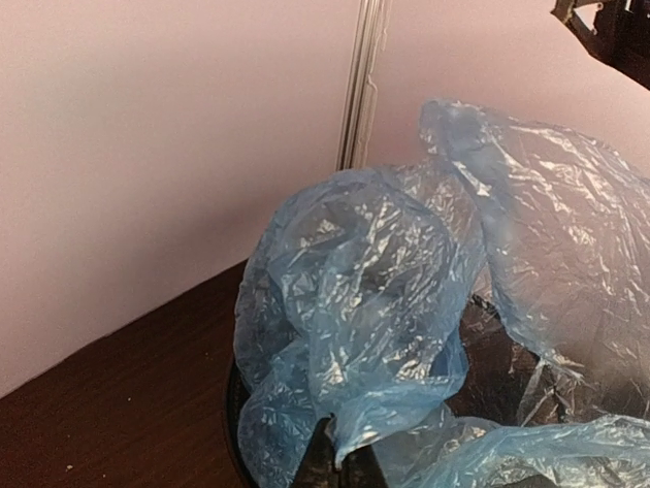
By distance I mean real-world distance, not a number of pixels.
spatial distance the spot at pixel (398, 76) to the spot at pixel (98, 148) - 59.5cm
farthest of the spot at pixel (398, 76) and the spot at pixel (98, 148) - the spot at pixel (398, 76)
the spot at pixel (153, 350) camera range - 49.3cm
